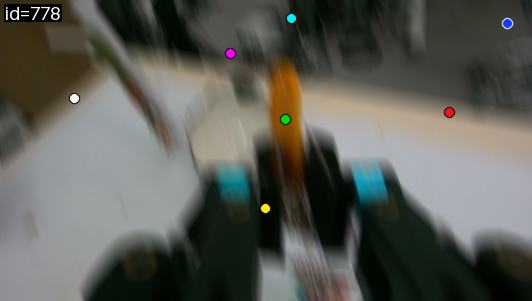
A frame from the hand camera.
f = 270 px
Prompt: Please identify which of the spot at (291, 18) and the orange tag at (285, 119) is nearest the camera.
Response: the orange tag at (285, 119)

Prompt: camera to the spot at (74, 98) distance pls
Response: about 64.9 centimetres

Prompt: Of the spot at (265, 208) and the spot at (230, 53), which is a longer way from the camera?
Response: the spot at (230, 53)

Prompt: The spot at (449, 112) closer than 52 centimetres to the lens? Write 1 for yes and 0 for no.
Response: 1

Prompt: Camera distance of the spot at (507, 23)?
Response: about 135.4 centimetres

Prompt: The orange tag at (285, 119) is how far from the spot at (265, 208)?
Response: about 4.3 centimetres

